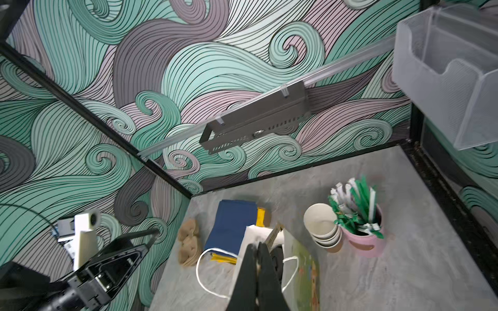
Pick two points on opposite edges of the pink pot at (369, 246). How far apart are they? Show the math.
Physical size: about 9.1 cm
Opposite edges: (349, 242), (385, 239)
Size in pixels = sqrt((385 - 349)^2 + (242 - 239)^2) = 36 px
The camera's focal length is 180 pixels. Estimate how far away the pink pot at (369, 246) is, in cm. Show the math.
Depth = focal length * physical size / size in pixels = 180 * 9.1 / 36 = 45.5 cm
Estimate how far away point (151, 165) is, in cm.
97.9
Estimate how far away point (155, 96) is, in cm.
70.4
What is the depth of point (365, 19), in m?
0.472
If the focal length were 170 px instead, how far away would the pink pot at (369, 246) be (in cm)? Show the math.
Depth = focal length * physical size / size in pixels = 170 * 9.1 / 36 = 43.0 cm
